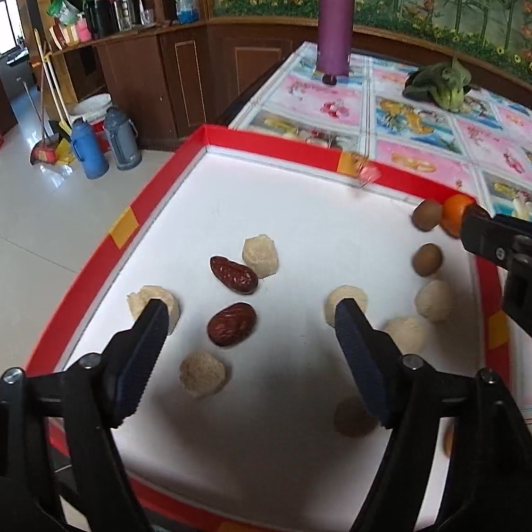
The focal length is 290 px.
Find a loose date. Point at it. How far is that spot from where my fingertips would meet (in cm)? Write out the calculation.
Where the fingertips would meet: pixel (249, 305), depth ≈ 13.1 cm
Loose date: pixel (231, 323), depth ≈ 14.2 cm
Ahead = object depth - fingertip depth = 14.2 - 13.1 = 1.1 cm
Right of the fingertips ≈ -0.9 cm
Down from the fingertips ≈ 1.3 cm
Distance = √(ahead² + right² + down²) = √(1.1² + (-0.9)² + 1.3²) = 1.9 cm
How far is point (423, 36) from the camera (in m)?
0.915
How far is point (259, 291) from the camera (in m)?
0.174
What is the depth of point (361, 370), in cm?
8.0
